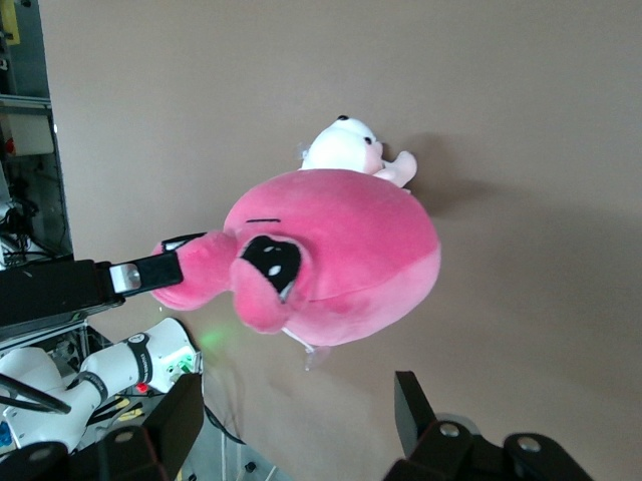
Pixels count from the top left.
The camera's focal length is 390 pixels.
how much do we shift the wrist sideways to center the fingers on the toy at 342,251
Report lengths in inches. Tell me briefly.

Should be 0.9 in to the right.

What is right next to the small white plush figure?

A big pink plush toy

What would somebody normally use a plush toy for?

It is normally used for cuddling, playing or decoration.

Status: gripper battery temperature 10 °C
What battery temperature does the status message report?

The reported battery temperature is 10 °C.

Tell me the along-axis distance from the gripper's tips to the toy at 342,251. Report lengths in inches. Tell me briefly.

Still 3.0 in.

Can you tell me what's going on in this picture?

A dark gripper reaches in from the left to a pink plush toy with a small white plush figure against it, above a plain beige surface, with a white robot arm at the lower left.

How big a vertical shift, in the gripper frame, aims the gripper at the toy at 342,251? Report lengths in inches. Answer in a sentence.

The toy at 342,251 is 1.8 in up.

